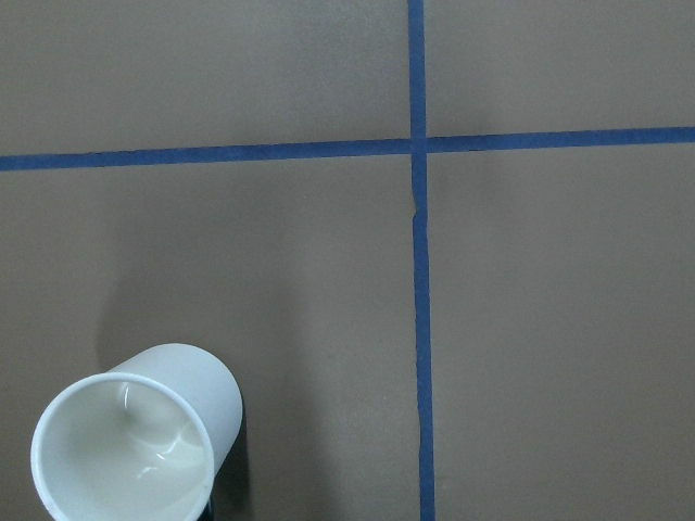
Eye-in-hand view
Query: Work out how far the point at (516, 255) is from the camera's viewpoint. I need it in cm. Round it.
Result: Roughly 33 centimetres
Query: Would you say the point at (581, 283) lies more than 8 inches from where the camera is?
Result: Yes
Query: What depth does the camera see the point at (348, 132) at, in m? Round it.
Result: Roughly 0.33 metres
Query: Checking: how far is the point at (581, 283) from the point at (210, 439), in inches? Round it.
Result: Roughly 10 inches
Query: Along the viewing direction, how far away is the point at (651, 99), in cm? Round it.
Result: Roughly 32 centimetres
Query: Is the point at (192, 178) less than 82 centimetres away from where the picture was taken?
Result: Yes
